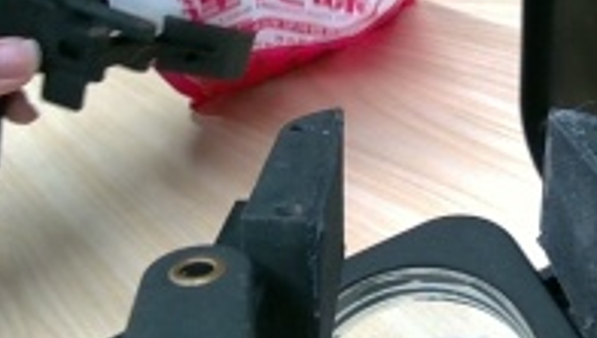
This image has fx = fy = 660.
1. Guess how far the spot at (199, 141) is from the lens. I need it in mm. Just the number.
375
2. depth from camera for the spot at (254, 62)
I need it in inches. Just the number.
14.3
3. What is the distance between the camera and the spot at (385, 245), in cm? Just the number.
16.3
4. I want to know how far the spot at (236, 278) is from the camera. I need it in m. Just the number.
0.069
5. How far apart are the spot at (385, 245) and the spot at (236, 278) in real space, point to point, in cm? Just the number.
9.8
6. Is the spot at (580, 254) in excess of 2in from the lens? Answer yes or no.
Yes.
